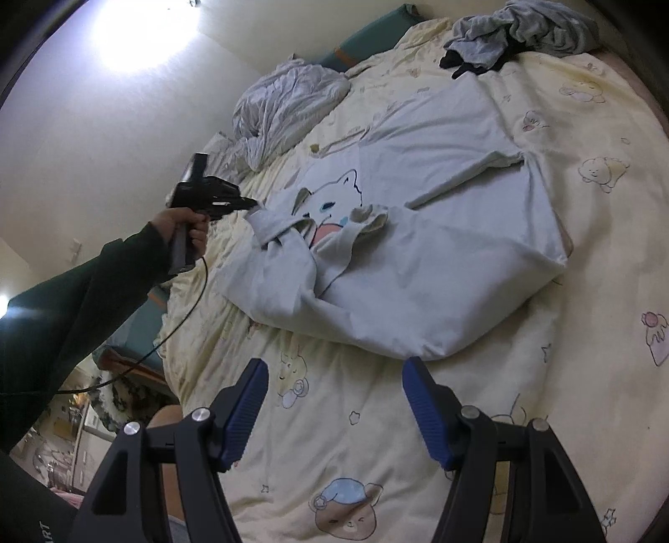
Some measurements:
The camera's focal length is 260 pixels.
Question: Which one is less deep in the scene, the point at x=173, y=319 or the point at x=298, y=203?
Answer: The point at x=298, y=203.

Question: How far would I have to move to get from the point at x=339, y=186 to the point at x=298, y=203 in a straight line in centimeters? No need to be exact.
Answer: 10 centimeters.

Question: Looking at this photo, what's the depth of the point at x=432, y=490 in centimeters? No need to be exact.
Answer: 10 centimeters.

Question: When you look at this picture and think about how far things are from the camera, which would you say is nearer, the point at x=444, y=460 or the point at x=339, y=186?
Answer: The point at x=444, y=460.

